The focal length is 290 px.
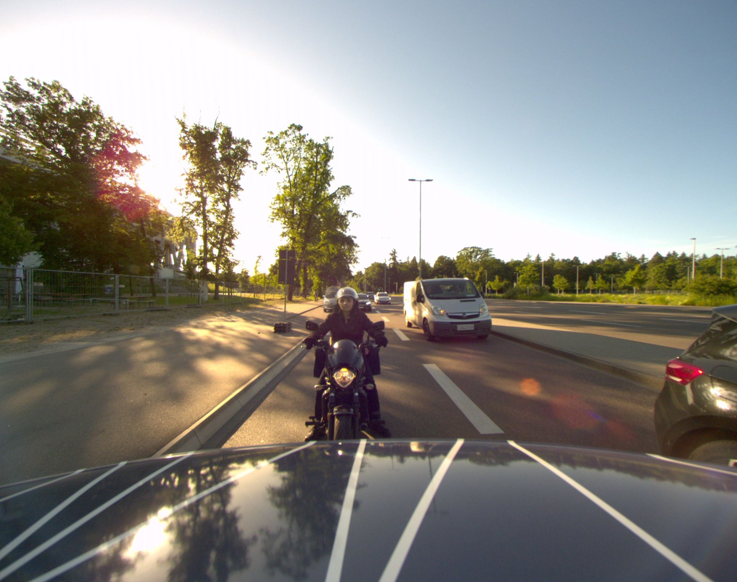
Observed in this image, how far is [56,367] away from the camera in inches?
220

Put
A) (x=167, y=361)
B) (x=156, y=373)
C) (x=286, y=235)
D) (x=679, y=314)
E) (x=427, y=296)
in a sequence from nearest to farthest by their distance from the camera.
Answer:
(x=156, y=373), (x=167, y=361), (x=427, y=296), (x=679, y=314), (x=286, y=235)

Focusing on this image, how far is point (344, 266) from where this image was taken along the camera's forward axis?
246ft

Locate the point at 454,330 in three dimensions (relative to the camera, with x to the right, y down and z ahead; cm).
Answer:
(243, 110, 813)

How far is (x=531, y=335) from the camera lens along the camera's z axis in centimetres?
925

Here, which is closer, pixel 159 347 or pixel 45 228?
pixel 159 347

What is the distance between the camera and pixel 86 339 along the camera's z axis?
27.4 feet

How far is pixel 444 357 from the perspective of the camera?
721cm

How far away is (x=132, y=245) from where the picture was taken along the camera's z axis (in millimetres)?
29395

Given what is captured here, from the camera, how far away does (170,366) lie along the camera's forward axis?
5872mm

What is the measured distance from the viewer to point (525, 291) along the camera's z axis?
45.8m

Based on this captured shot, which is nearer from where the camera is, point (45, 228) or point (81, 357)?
point (81, 357)

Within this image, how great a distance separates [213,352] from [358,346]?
551 cm

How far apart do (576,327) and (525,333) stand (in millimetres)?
3970

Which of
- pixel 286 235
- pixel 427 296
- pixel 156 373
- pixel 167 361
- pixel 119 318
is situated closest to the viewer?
pixel 156 373

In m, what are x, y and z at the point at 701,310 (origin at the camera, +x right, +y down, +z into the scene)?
(20.54, 1.24, 17.99)

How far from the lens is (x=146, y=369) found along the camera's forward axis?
555cm

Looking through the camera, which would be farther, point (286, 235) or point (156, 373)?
point (286, 235)

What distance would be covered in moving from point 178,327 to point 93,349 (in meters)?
4.17

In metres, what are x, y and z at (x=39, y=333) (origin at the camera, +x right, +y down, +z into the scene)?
(-10.50, 1.36, 9.01)

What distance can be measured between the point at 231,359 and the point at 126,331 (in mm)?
6413

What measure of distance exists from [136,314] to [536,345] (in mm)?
18784

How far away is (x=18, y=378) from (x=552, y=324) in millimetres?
16568
